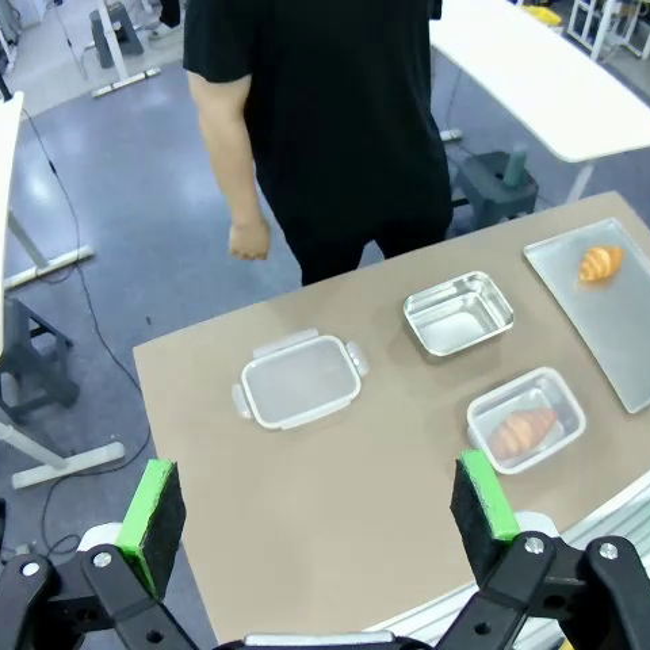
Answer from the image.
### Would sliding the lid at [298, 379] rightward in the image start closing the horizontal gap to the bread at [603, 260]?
Yes

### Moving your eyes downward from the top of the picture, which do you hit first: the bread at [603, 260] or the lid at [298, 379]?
The bread

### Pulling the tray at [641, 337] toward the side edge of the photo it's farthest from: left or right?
Left

